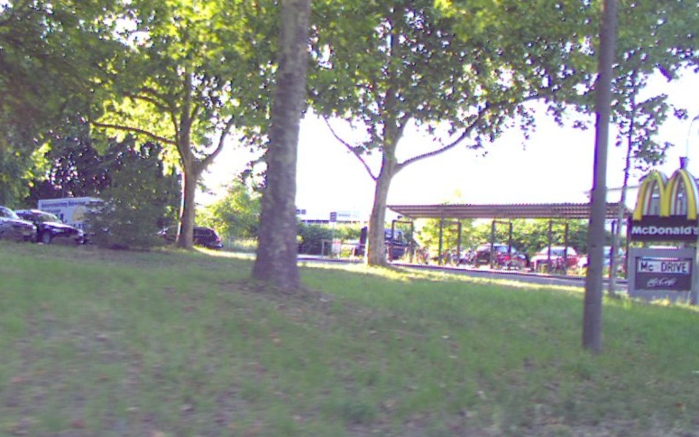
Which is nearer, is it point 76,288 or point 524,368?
point 76,288

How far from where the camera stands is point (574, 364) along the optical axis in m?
10.4

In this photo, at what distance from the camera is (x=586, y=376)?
10.3m

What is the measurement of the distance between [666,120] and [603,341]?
1100 centimetres

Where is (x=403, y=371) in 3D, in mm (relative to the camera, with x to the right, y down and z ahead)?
(479, 1383, 8651)

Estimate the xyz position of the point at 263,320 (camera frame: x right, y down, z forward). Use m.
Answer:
(-0.92, 1.06, 9.62)

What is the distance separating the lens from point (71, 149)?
6671 centimetres

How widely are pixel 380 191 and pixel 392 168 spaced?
0.91 metres

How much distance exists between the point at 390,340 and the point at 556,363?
1839 mm

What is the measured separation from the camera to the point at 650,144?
22.3 meters

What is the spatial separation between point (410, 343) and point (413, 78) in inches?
802

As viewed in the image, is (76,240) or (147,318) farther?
(76,240)

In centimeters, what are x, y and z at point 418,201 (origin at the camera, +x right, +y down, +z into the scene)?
(366, -85, 5215)

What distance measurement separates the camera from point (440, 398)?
25.5ft

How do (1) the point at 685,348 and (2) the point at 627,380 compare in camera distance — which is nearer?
(2) the point at 627,380

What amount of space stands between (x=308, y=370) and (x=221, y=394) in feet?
4.10

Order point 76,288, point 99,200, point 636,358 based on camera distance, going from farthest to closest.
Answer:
point 99,200, point 636,358, point 76,288

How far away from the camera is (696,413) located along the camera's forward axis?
8.62m

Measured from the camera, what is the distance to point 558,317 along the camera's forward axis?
14360 millimetres

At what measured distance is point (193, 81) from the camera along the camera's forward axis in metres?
34.4

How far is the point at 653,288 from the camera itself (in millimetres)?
24434

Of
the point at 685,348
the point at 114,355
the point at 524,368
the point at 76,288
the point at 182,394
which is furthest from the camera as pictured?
the point at 685,348

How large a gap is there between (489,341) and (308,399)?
4.22 meters
